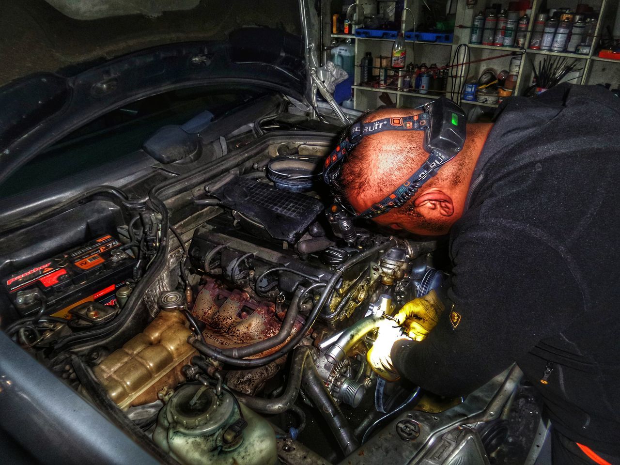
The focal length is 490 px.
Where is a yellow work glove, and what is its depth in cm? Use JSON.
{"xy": [384, 349], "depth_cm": 97.0}
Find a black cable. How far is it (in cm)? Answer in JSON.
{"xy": [304, 329], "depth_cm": 89.4}
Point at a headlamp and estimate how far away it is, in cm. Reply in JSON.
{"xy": [436, 145], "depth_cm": 74.1}
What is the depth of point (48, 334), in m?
0.818
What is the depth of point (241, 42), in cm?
123.0
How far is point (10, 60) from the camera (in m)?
0.841
